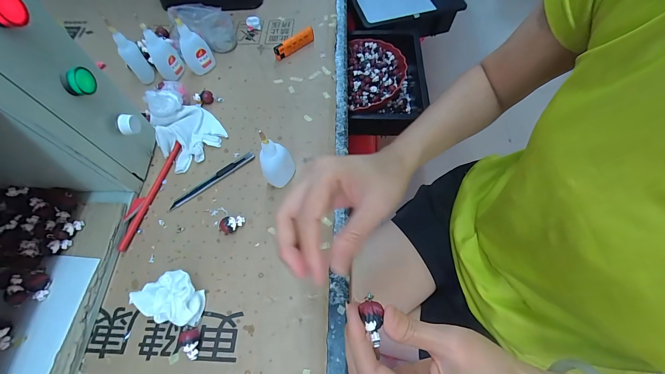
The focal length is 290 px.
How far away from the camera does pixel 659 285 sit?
184 mm

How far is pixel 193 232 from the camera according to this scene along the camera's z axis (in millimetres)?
375

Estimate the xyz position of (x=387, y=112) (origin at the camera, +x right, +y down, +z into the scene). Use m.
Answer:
(0.137, -0.186, 0.719)

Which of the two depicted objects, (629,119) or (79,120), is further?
(79,120)

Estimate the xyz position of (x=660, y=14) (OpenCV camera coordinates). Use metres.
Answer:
(0.186, -0.098, 0.163)

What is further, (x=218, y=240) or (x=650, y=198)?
(x=218, y=240)

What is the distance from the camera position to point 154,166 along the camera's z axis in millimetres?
425

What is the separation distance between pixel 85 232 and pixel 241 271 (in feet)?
0.679

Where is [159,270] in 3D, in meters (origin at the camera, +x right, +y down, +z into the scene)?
(-0.213, 0.102, 0.354)

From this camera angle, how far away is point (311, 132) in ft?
1.433

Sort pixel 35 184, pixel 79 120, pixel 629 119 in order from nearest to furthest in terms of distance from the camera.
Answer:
pixel 629 119
pixel 79 120
pixel 35 184

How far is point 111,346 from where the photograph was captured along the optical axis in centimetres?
31.8

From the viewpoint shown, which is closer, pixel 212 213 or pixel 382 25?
pixel 212 213

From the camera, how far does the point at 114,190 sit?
391mm

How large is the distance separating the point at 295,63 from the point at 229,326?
41.5cm

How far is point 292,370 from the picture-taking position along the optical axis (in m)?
0.299

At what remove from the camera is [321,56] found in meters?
0.513

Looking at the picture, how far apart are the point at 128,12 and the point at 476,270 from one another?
39.27 inches

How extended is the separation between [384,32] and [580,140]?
0.697 m

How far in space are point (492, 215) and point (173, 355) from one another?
385mm

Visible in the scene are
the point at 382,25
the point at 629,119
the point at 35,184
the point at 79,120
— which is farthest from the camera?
the point at 382,25

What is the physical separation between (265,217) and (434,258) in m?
0.267

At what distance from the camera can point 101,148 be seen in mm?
345
